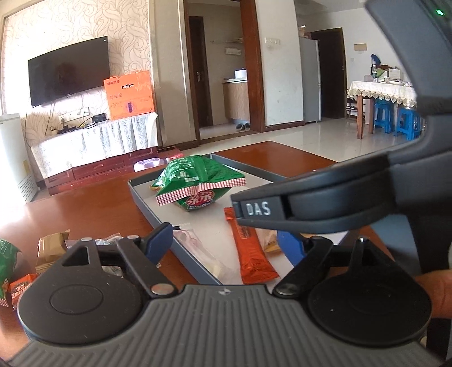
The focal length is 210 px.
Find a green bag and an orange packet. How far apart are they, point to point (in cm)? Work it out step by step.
Green bag: at (193, 181), depth ~ 26.9 cm
Orange packet: at (256, 269), depth ~ 17.6 cm
Gap across the image ~ 10.4 cm
Depth gap = 26.9 - 17.6 = 9.3 cm
Total distance = sqrt(gap across the image**2 + depth gap**2) = sqrt(10.4**2 + 9.3**2) = 14.0 cm
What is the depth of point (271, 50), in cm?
276.8
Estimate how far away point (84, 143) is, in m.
1.618
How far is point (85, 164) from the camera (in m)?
1.691
